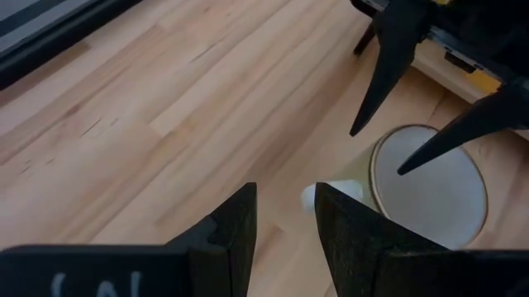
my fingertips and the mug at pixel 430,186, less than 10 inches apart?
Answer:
Yes.
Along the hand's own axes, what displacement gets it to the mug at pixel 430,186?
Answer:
Right: 4.2 inches, down: 1.3 inches, forward: 3.0 inches.
